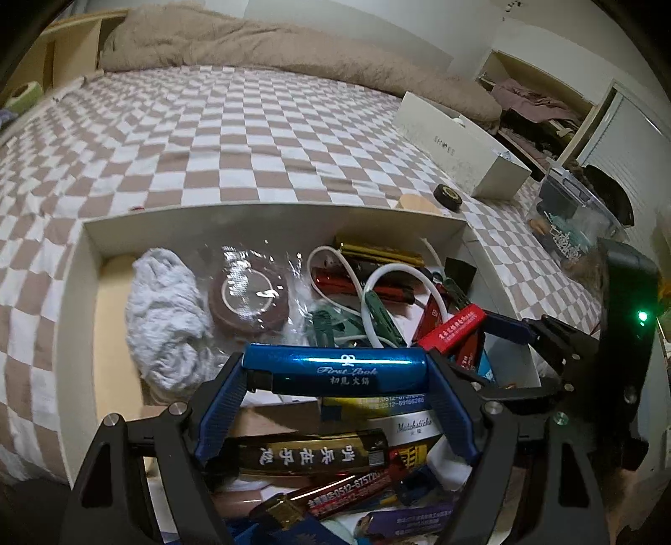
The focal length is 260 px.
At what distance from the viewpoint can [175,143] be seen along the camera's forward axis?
25.9 cm

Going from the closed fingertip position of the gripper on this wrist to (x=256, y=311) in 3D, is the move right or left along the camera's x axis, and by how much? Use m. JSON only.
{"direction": "left", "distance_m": 0.040}

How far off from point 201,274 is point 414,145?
57.9cm

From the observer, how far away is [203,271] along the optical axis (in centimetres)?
13.3

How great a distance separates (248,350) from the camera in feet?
0.34

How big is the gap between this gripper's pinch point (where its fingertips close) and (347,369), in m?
0.03

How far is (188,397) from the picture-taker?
0.319 ft

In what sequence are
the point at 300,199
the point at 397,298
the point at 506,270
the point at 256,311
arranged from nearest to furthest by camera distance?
1. the point at 256,311
2. the point at 397,298
3. the point at 300,199
4. the point at 506,270

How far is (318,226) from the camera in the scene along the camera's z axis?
6.55 inches

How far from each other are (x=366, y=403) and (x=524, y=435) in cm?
9.0

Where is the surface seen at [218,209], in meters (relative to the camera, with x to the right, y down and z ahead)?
(-0.064, -0.044, 0.131)

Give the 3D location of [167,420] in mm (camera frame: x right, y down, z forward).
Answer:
(-51, 41, 60)

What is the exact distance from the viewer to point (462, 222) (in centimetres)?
21.6

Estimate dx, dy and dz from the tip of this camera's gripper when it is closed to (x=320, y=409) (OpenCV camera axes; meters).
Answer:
(-0.006, 0.027, -0.010)

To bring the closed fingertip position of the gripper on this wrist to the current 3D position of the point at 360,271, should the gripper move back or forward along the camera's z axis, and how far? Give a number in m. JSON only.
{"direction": "forward", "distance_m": 0.046}

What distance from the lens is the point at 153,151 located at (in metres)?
0.23

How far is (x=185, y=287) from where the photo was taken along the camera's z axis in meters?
0.11

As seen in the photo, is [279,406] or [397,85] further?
[397,85]

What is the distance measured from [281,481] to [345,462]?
0.04 metres

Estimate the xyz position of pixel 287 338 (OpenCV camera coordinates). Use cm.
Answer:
(-2.6, 2.9, 14.5)

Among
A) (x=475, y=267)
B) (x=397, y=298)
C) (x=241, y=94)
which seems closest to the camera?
(x=397, y=298)

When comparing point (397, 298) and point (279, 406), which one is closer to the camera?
point (279, 406)

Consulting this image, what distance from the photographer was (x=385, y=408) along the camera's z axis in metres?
0.13

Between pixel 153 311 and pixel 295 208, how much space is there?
99 millimetres

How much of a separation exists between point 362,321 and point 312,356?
66 mm

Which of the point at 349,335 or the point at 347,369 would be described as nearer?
the point at 347,369

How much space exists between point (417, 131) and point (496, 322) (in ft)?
1.70
